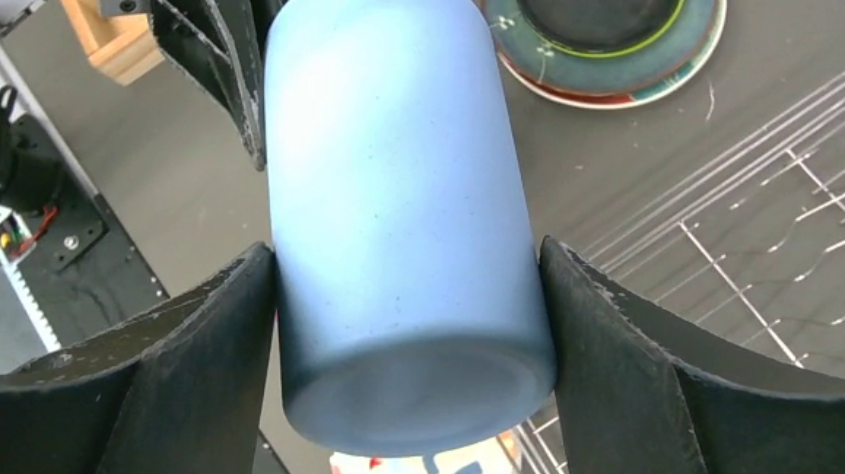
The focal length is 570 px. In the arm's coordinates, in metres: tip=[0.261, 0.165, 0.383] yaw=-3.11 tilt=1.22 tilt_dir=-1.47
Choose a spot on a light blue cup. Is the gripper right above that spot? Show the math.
Light blue cup: pixel (419, 352)
Where the gripper would land: (413, 252)
Offset right in the image ≈ 0.007 m
Offset up in the image ≈ -0.025 m
Image right, in the arm's axes = (cos(yaw), sin(yaw)) = (cos(-3.11), sin(-3.11)) = (-1.000, -0.032)
Image up, in the arm's axes = (-sin(yaw), cos(yaw)) = (0.032, -1.000)
Move = offset right · image right + offset up · image up = 0.007 · (-1.000, -0.032) + (-0.025) · (0.032, -1.000) = (-0.008, 0.025) m
Target = tip + move = (0.261, 0.165) + (-0.008, 0.025) = (0.253, 0.190) m
Distance to move = √((-0.008)² + 0.025²) = 0.026 m
Lined up (within 0.02 m)? 0.026 ≥ 0.02, so no
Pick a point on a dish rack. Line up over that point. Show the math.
Dish rack: pixel (766, 250)
Where the gripper would land: (413, 252)
Offset right in the image ≈ 0.229 m
Offset up in the image ≈ 0.069 m
Image right, in the arm's axes = (cos(yaw), sin(yaw)) = (cos(-3.11), sin(-3.11)) = (-1.000, -0.032)
Image up, in the arm's axes = (-sin(yaw), cos(yaw)) = (0.032, -1.000)
Move = offset right · image right + offset up · image up = 0.229 · (-1.000, -0.032) + 0.069 · (0.032, -1.000) = (-0.227, -0.076) m
Target = tip + move = (0.261, 0.165) + (-0.227, -0.076) = (0.034, 0.089) m
Distance to move = √((-0.227)² + (-0.076)²) = 0.239 m
Already lined up (within 0.02 m)? 0.239 ≥ 0.02, so no
